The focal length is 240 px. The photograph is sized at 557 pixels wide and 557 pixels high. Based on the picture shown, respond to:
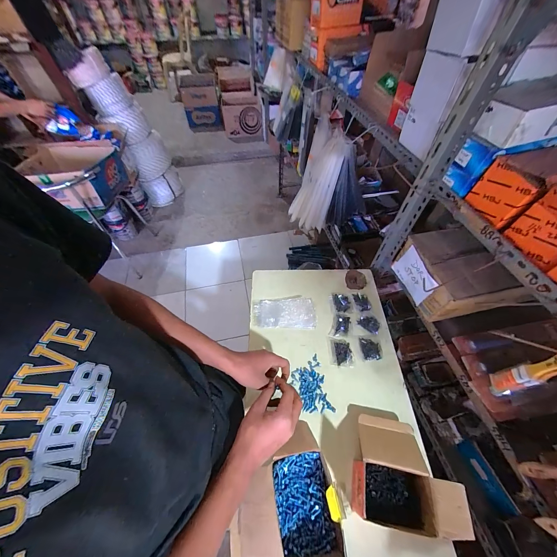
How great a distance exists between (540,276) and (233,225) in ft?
6.225

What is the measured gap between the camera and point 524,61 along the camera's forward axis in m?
0.474

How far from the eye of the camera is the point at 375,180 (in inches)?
51.36

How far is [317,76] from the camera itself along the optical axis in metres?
1.143

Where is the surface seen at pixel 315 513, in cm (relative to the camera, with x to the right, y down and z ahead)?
(7.0, 43.7, 45.1)

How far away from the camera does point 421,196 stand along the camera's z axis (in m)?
0.594

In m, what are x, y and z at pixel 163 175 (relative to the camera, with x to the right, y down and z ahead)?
(-0.956, -0.855, 2.014)

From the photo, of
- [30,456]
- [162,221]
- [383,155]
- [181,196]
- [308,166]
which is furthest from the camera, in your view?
[181,196]

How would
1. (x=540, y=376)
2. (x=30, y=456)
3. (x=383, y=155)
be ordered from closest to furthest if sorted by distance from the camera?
(x=30, y=456) → (x=540, y=376) → (x=383, y=155)

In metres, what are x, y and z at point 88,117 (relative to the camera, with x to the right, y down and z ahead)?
(-1.282, -1.084, 1.632)

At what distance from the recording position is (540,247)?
41.6 cm

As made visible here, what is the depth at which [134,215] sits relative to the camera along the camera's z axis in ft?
5.873

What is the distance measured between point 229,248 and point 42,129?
4.173ft

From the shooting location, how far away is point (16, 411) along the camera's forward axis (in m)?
0.146

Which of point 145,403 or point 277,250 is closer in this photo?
point 145,403

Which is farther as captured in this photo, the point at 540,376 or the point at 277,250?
the point at 277,250

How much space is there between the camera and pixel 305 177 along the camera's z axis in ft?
3.323

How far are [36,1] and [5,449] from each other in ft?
6.890

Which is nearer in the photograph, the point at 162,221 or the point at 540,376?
the point at 540,376

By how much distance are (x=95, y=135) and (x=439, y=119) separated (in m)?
1.847

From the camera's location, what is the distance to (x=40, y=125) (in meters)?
1.405

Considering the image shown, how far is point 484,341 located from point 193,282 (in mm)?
1563

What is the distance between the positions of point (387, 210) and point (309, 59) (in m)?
0.790
